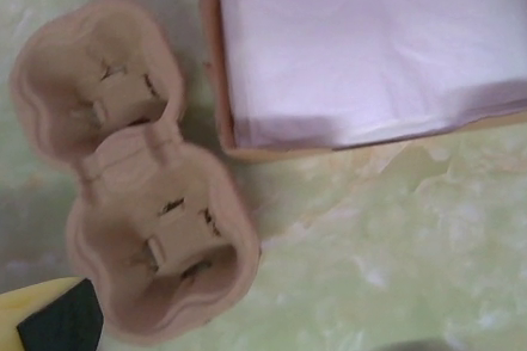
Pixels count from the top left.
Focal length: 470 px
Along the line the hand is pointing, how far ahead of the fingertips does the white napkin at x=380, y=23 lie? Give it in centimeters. 25.0 centimeters
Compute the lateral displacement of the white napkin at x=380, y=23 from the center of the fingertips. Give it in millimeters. right: 41 millimeters
